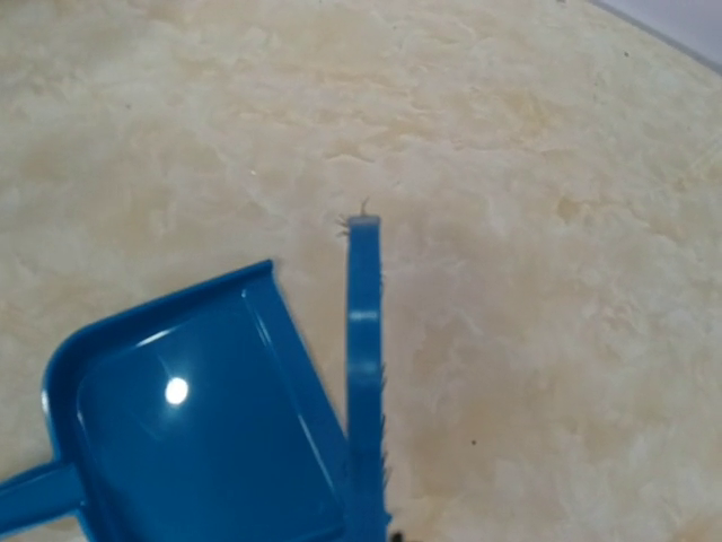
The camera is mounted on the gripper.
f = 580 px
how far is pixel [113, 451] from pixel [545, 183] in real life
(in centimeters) approximately 28.2 cm
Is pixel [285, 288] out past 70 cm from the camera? no
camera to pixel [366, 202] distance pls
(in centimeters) approximately 30.6 cm
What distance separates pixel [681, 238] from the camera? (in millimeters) approximately 359 mm
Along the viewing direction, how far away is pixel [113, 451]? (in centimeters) approximately 21.9 cm
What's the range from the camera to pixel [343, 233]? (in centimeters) approximately 29.4 cm
